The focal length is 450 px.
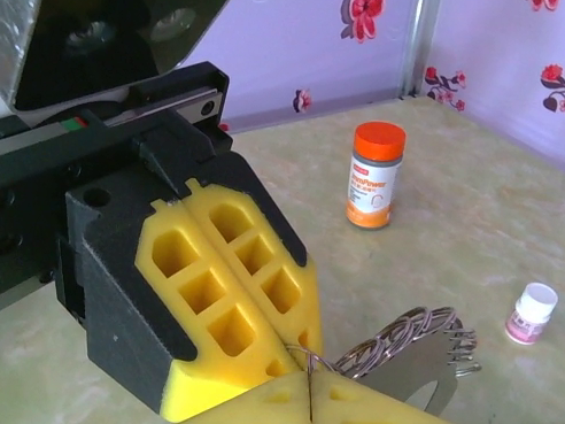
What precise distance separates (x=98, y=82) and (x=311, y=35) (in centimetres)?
69.5

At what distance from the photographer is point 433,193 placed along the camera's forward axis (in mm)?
557

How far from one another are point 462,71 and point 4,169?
0.798 m

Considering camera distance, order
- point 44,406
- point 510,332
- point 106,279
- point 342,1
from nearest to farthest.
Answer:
point 106,279
point 44,406
point 510,332
point 342,1

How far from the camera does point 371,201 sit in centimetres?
47.2

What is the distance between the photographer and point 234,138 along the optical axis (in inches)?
26.18

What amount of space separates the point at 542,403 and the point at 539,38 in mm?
521

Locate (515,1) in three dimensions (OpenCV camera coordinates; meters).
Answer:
(0.344, -0.311, 0.646)

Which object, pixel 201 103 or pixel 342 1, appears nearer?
pixel 201 103

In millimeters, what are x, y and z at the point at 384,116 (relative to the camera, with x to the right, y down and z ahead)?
(168, -157, 734)

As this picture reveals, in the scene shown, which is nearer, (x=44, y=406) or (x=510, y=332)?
(x=44, y=406)

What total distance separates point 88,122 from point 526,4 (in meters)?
0.709

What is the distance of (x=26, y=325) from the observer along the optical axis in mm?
389

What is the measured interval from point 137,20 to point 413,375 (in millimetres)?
127

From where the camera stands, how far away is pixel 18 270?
0.120 metres

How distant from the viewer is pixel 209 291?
0.114 metres

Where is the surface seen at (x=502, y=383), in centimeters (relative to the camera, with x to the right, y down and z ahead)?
(17.7, 13.7, 34.7)

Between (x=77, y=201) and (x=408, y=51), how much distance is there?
842 millimetres

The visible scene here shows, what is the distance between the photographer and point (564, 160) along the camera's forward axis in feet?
2.070

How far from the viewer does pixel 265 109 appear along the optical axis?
30.87 inches

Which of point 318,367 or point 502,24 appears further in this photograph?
point 502,24

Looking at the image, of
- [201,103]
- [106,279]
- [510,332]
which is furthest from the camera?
[510,332]

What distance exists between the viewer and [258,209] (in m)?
0.128
